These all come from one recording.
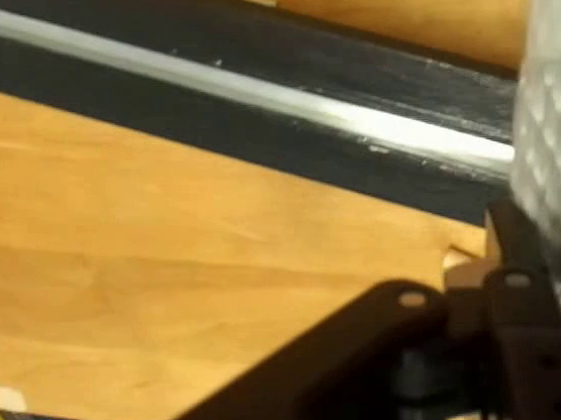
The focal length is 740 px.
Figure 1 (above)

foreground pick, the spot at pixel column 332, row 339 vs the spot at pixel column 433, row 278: The spot at pixel column 332, row 339.
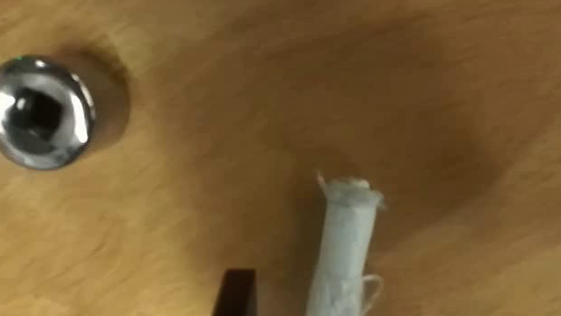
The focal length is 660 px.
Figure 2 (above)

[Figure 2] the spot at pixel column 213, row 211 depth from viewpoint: 7.7 inches.
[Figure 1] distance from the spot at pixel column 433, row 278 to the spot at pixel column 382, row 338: 11.6 inches.
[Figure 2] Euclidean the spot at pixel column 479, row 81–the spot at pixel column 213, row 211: 3.3 inches.
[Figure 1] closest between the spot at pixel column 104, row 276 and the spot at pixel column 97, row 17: The spot at pixel column 97, row 17.
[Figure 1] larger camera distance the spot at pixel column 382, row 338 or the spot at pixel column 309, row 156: The spot at pixel column 309, row 156.
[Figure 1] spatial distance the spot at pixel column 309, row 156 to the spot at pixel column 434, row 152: 2.1 inches.
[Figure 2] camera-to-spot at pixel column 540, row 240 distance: 7.4 inches.
